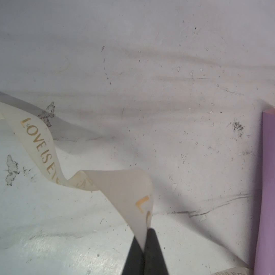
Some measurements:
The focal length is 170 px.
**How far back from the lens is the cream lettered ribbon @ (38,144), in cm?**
18.4

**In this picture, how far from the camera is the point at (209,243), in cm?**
21.7

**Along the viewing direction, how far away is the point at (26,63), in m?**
0.190

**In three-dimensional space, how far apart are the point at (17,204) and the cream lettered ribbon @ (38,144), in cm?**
6.0

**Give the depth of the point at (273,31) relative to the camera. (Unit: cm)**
26.3

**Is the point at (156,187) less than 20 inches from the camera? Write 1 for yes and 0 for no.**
1

